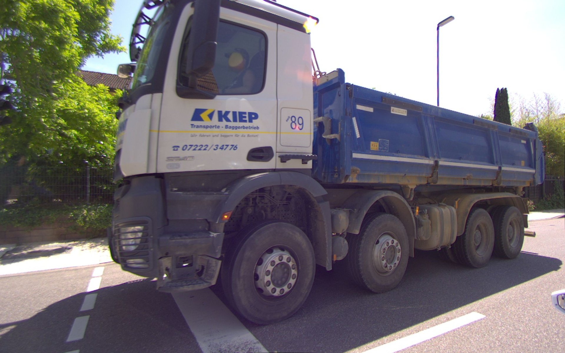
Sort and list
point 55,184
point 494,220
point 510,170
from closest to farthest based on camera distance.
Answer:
point 494,220 < point 510,170 < point 55,184

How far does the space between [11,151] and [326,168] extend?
8642 millimetres

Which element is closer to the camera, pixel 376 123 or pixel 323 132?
pixel 323 132

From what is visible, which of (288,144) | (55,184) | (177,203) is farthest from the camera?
(55,184)

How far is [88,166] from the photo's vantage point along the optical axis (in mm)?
7921

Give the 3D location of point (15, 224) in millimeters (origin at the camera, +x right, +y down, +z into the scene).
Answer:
(-5650, 917, 6075)

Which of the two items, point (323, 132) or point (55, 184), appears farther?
point (55, 184)

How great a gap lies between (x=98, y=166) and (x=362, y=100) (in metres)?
7.08

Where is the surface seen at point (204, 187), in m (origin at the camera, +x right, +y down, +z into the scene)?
(-0.77, 0.08, 2.78)

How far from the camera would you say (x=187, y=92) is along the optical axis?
2.98 metres

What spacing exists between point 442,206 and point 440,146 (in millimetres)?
996

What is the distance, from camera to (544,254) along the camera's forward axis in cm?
610

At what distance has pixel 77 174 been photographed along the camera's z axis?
7995 mm

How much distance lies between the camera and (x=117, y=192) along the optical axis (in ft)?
25.1

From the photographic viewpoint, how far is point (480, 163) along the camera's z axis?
17.1ft

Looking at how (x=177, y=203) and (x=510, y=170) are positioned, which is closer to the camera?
(x=177, y=203)

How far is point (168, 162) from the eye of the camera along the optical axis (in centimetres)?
317

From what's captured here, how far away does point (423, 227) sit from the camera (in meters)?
4.66

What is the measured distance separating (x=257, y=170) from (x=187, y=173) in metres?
0.69

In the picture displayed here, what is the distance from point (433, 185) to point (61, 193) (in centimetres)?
974

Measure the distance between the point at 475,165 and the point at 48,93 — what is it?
10.1 meters

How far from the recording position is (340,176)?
4.17m

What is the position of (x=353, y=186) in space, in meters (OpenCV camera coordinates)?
(1.18, 0.13, 4.93)
